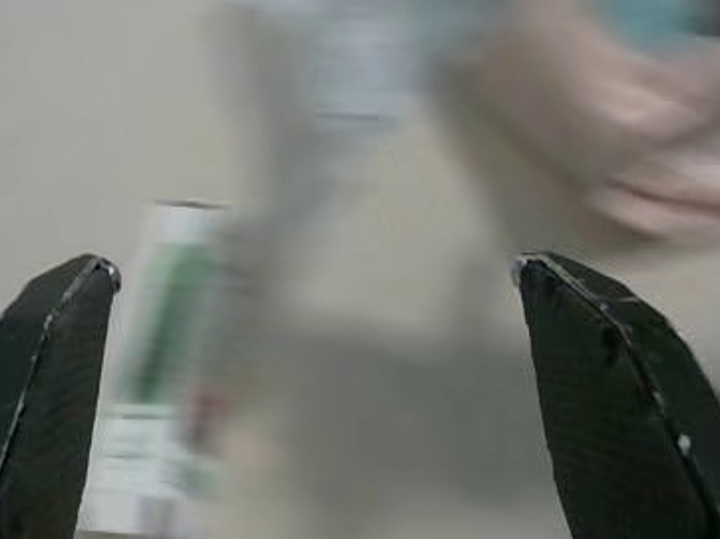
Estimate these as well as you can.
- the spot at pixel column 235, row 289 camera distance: 0.33 meters
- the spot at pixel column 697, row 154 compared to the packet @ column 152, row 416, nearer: The packet @ column 152, row 416
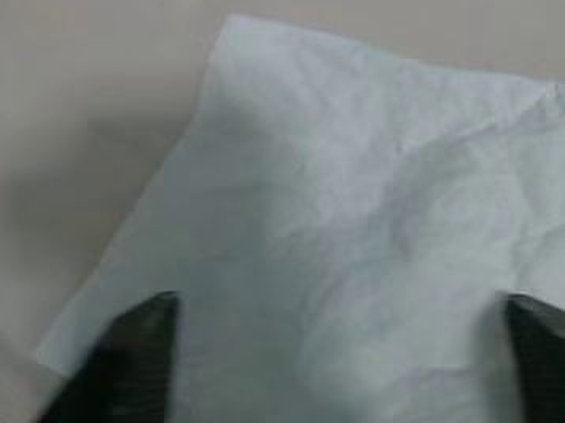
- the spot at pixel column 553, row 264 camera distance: 0.12 meters
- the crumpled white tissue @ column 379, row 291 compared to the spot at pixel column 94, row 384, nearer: The spot at pixel column 94, row 384
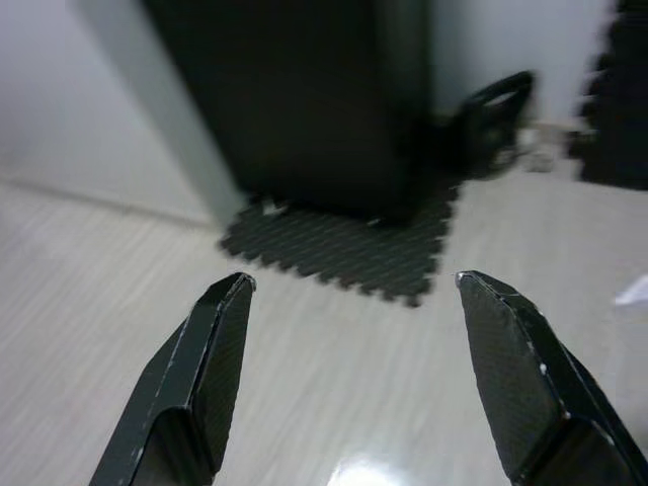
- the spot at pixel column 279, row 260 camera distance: 1.04 meters
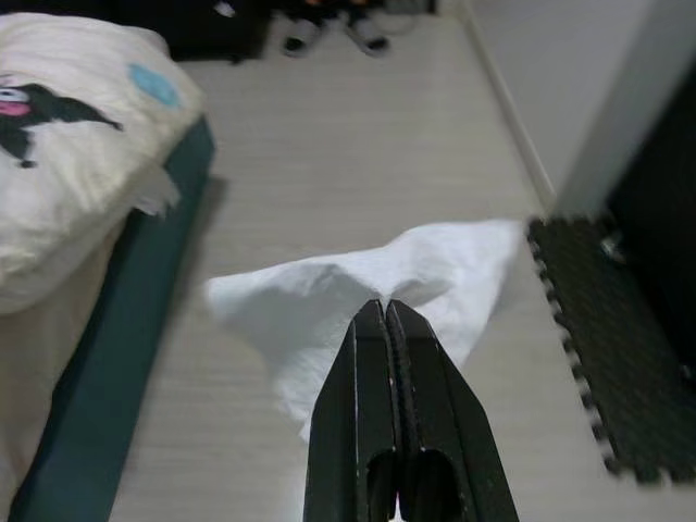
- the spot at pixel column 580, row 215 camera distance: 1.02 meters
